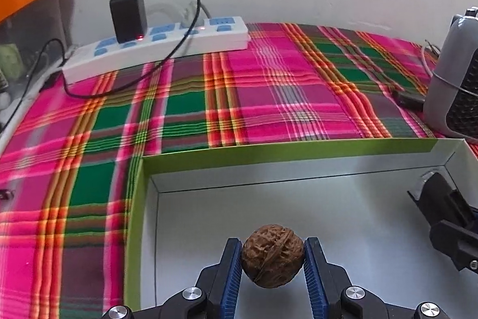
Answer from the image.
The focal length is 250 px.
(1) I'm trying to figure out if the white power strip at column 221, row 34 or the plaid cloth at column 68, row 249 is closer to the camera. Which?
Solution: the plaid cloth
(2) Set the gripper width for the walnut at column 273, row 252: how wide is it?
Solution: 1.1 inches
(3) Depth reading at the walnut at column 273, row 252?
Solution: 4.1 inches
